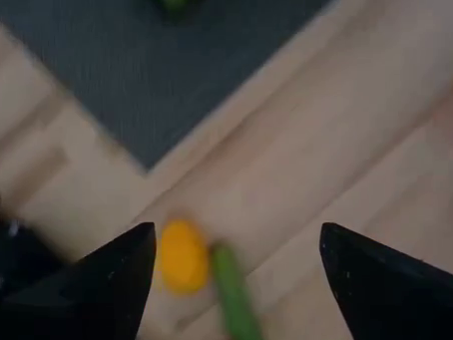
how far is the yellow-green fruit seen at (184, 262) off the gripper centerline, left or right? Measure in inches. Leave out the unit. Use signs: + is right. -> -1.5
To aim straight at the green cucumber seen at (239, 319), how far up or down in the gripper frame should the gripper travel? Measure in inches. Leave out the unit. Positive means down. -> 8.1
would 10 inches of forward travel leave the gripper short of the green cucumber seen at (239, 319) -> No.
How much further along its pointing direction must the tool tip go to reach the level of the yellow-green fruit seen at (184, 262)? Measure in inches. Leave out the unit. -> 6.9
Up or down from the gripper's aim in the wrist cam: how far to the yellow-green fruit seen at (184, 262)? Measure in inches. Leave out the unit. Positive means down. -> 5.0
